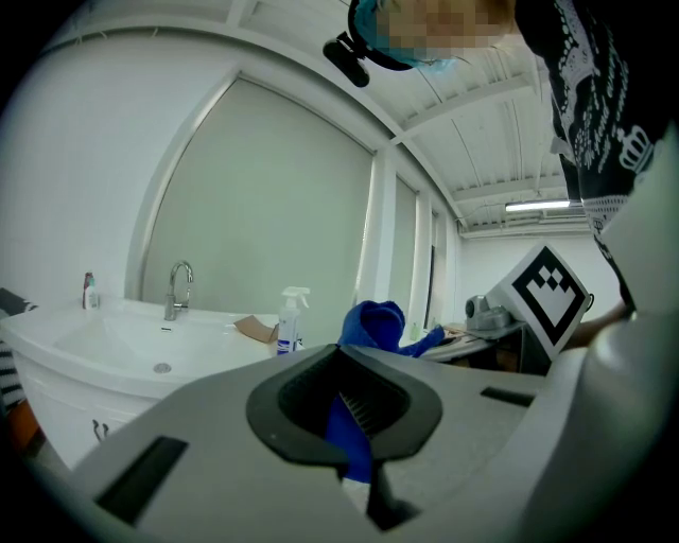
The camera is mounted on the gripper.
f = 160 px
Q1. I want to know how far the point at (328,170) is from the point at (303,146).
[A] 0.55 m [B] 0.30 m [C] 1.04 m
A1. [B]

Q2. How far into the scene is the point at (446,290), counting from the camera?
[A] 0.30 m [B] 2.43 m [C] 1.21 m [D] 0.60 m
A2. [B]

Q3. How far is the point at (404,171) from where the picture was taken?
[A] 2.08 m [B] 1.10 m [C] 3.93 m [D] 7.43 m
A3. [A]

